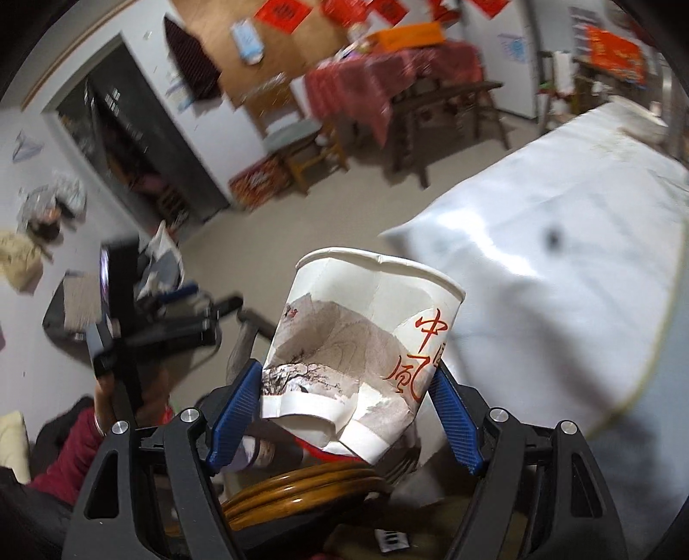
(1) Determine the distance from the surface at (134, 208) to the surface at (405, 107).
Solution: Approx. 2.35 metres.
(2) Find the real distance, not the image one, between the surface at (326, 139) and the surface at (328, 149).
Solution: Approx. 0.17 metres.
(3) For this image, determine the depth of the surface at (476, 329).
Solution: Approx. 0.14 metres.
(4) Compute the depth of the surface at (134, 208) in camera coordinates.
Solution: Approx. 1.74 metres.
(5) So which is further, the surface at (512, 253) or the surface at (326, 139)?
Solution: The surface at (326, 139).
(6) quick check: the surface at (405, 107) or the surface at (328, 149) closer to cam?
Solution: The surface at (405, 107).
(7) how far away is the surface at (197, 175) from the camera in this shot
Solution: Approx. 1.71 metres.
